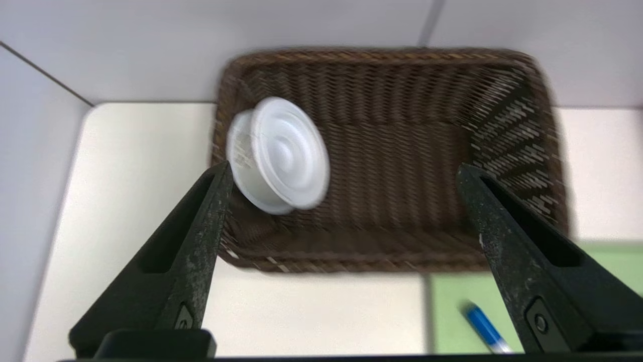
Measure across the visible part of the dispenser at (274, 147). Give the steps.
Physical span ≈ 10.1 cm
Opposite edges: (259, 103), (295, 209)
Apparent span = sqrt((295 - 259)^2 + (209 - 103)^2) = 112 px
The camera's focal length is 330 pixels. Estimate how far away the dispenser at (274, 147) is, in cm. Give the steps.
Depth = focal length * physical span / apparent span = 330 * 10.1 / 112 = 29.8 cm
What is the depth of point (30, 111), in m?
0.35
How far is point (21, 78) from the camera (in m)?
0.34
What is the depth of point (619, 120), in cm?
39.0
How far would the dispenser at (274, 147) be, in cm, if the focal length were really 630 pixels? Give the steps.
Depth = focal length * physical span / apparent span = 630 * 10.1 / 112 = 56.8 cm
